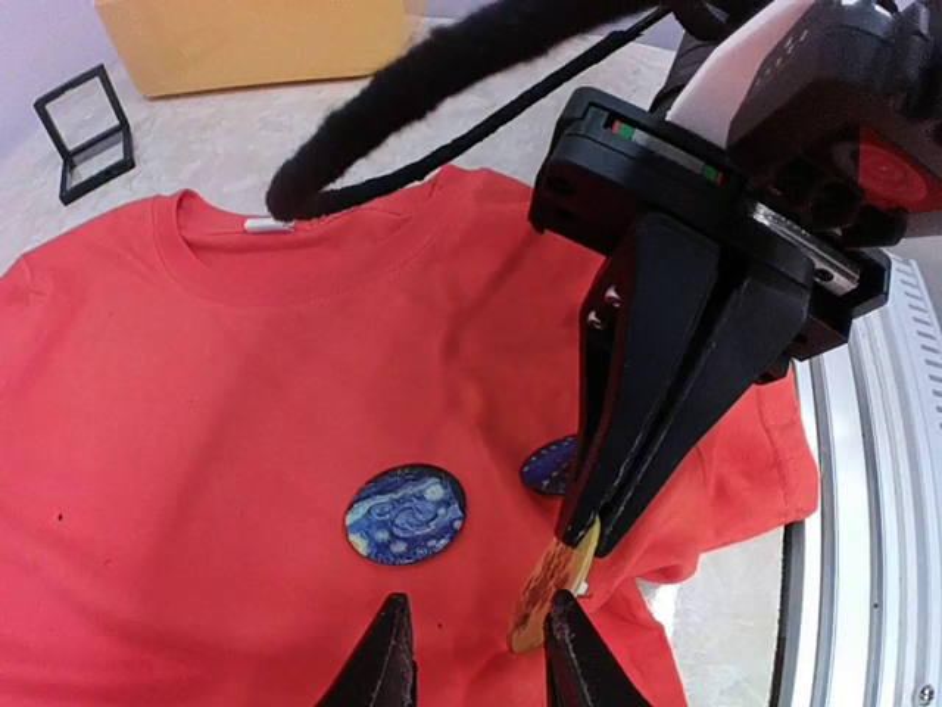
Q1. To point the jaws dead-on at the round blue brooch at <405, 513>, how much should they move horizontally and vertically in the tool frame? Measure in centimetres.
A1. left 2.6cm / down 4.8cm

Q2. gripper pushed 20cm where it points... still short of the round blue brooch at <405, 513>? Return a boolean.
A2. false

